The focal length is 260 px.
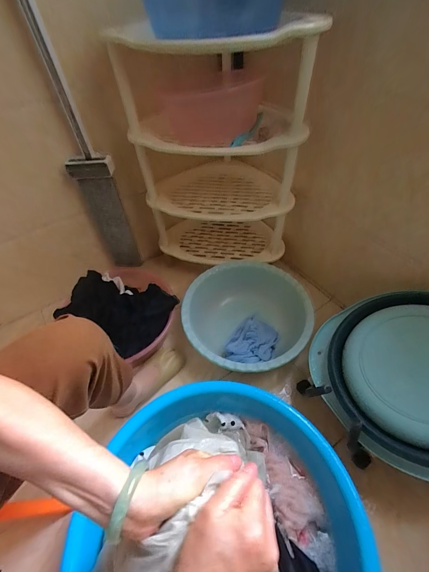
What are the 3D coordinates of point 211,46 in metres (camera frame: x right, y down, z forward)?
(-0.005, -0.455, 0.499)

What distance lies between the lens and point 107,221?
0.852 meters

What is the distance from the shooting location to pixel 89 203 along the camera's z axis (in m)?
0.804

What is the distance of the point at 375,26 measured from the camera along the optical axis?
0.498 metres

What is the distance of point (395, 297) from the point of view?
609mm

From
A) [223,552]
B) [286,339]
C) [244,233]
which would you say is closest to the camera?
[223,552]

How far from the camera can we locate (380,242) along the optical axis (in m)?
0.716

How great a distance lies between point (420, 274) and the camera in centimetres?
64.1

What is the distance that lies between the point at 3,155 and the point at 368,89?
2.856 ft

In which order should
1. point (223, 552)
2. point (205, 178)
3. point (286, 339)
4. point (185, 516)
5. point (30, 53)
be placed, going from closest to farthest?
point (223, 552), point (185, 516), point (30, 53), point (286, 339), point (205, 178)

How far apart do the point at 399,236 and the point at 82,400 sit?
2.493ft

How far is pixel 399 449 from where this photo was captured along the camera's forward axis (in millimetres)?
483

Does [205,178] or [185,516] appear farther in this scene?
[205,178]

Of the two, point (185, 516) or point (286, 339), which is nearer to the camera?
point (185, 516)

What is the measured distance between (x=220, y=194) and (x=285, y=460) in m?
0.790

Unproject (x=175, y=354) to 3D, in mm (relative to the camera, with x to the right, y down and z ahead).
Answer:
(-118, 207, 789)

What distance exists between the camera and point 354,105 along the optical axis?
61.0 cm

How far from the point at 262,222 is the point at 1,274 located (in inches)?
35.40

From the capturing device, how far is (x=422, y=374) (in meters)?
0.509

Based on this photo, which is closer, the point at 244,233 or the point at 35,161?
the point at 35,161

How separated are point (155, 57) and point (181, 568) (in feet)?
2.490

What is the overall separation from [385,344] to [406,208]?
0.313m

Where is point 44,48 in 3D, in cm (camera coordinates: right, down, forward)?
(-34.5, -48.2, 53.3)
